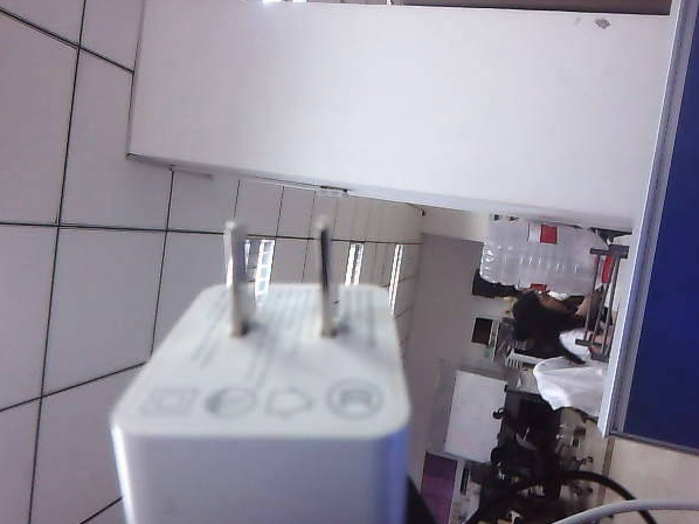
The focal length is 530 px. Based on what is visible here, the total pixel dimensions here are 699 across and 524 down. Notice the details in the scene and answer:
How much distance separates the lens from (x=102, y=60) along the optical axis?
1993mm

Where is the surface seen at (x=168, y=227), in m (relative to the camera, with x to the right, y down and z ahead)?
(-0.855, -0.163, 2.518)

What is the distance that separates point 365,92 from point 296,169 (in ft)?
1.23

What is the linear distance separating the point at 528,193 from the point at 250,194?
6.051 ft

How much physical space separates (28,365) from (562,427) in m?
4.19

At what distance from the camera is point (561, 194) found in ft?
5.73

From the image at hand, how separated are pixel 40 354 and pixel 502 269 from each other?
5.885 ft

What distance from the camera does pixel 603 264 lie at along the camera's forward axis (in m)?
2.07

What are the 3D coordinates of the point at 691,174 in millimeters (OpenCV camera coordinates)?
(411, -105, 645)

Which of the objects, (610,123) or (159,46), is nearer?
(610,123)

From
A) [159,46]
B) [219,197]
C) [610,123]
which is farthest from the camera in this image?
[219,197]

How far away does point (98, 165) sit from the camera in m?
2.06

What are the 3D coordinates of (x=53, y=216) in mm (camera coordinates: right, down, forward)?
(-1053, -160, 1893)

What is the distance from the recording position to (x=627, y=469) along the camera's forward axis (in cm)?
349.2

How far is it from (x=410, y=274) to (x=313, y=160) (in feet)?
10.04

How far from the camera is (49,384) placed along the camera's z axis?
2.00 metres

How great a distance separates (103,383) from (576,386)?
226.0 cm

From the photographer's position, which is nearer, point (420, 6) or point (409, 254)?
point (420, 6)

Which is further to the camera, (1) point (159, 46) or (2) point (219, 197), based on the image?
(2) point (219, 197)

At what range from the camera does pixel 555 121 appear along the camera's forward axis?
1.75 m

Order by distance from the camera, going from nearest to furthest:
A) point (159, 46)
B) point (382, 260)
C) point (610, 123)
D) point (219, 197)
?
point (610, 123) < point (159, 46) < point (219, 197) < point (382, 260)

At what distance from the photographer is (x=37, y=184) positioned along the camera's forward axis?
181.3 centimetres

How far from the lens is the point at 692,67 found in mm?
650
